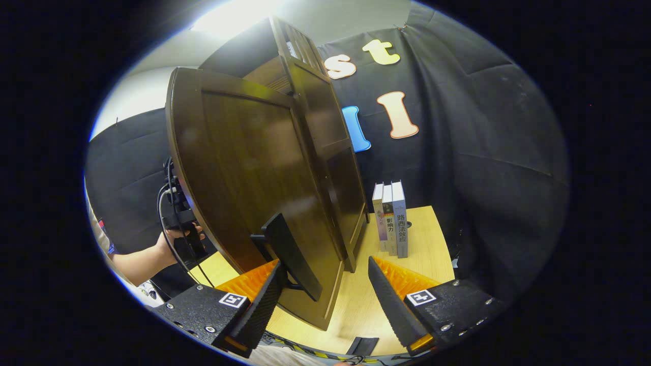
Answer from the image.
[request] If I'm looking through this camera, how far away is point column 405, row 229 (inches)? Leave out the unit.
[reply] 6.0
